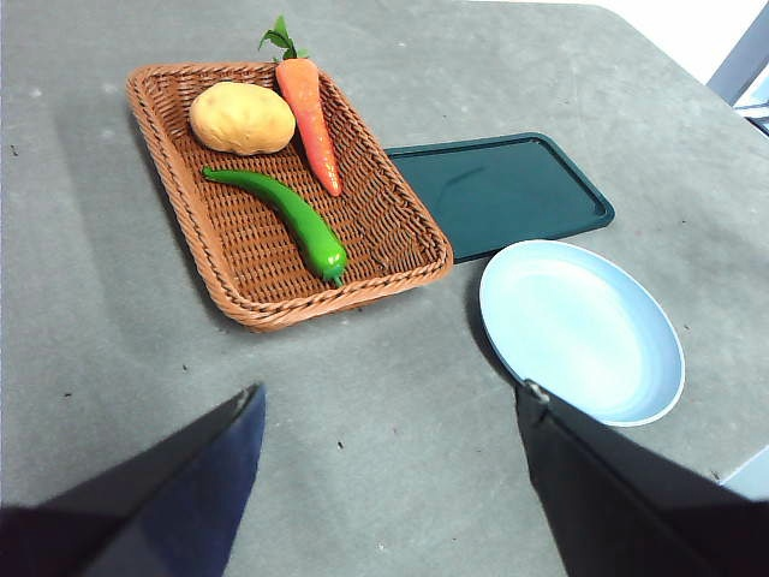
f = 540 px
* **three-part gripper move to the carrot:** Left 8cm, then up 5cm, then forward 43cm
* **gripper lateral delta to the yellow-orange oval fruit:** Left 13cm
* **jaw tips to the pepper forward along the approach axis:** 32cm
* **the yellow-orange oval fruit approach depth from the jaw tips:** 40cm
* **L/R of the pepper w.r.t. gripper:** Left
